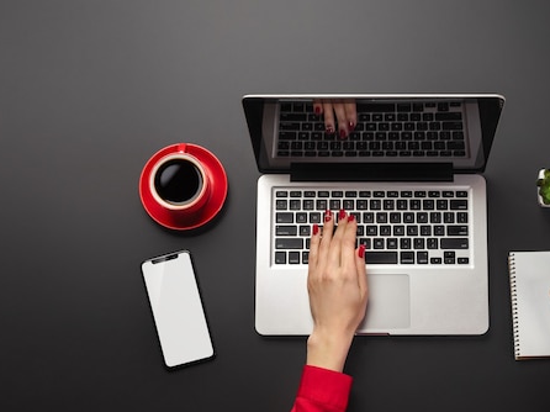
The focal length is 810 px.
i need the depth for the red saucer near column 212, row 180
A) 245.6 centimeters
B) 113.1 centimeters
B
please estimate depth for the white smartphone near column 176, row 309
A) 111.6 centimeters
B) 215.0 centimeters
A
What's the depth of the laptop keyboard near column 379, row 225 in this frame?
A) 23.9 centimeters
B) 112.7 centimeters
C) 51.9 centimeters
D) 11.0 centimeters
B
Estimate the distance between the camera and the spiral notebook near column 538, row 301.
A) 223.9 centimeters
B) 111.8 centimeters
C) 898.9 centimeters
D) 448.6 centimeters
B
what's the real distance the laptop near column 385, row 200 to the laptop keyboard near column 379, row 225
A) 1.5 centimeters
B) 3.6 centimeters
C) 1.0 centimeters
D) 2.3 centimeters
B
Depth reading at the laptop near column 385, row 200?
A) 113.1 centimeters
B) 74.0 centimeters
A
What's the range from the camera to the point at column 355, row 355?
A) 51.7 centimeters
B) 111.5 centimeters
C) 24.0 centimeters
B
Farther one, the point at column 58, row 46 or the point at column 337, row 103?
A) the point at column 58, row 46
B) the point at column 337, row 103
A
